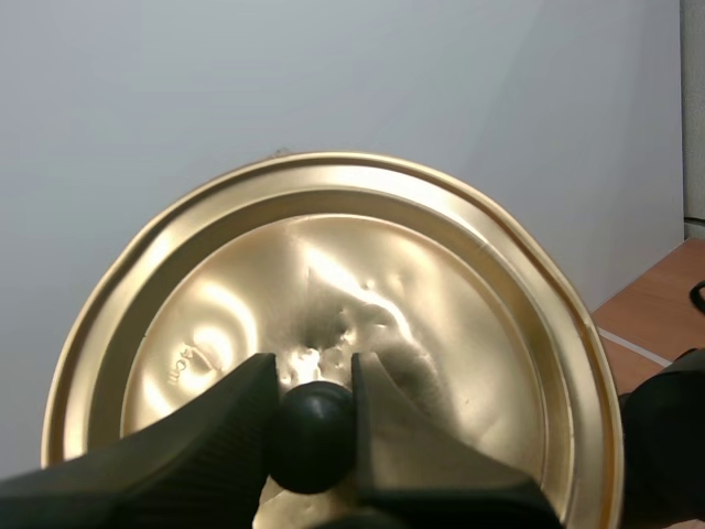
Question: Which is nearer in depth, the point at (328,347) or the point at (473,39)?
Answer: The point at (328,347) is closer.

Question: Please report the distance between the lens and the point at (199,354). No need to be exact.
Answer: The point at (199,354) sits about 0.14 meters away.

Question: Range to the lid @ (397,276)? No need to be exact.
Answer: Maybe 0.14 meters.

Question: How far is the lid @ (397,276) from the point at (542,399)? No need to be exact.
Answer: My estimate is 0.06 meters.

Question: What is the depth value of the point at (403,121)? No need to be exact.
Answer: I'd estimate 0.44 meters.

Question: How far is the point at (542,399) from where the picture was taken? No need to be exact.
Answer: Roughly 0.13 meters from the viewpoint.

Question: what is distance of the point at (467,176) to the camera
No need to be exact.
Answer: Looks like 0.49 meters.

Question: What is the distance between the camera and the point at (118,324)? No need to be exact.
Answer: Depth: 0.14 meters.

